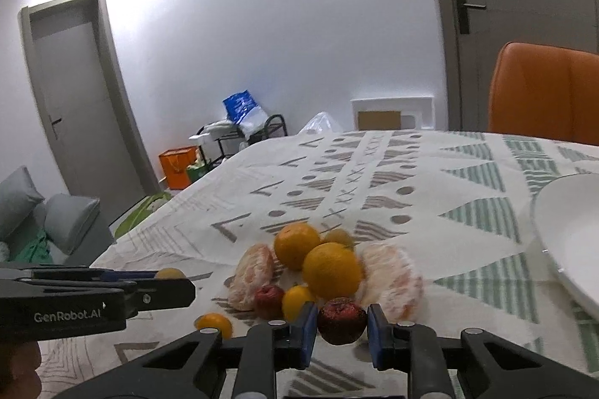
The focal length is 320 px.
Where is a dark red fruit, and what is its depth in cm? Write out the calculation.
Location: (342, 321)
Endpoints: (342, 298), (342, 345)
Span in the image = 345 - 298 = 47 px
True span ~ 2.0 cm
Distance = focal length * true span / span in the image = 320 * 2.0 / 47 = 13.6 cm
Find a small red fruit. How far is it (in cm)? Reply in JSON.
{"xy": [270, 300], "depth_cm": 21.1}
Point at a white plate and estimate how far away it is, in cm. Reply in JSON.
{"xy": [589, 230], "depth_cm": 22.0}
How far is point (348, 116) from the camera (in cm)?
175.5
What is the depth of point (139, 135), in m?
2.19
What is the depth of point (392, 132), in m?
0.50
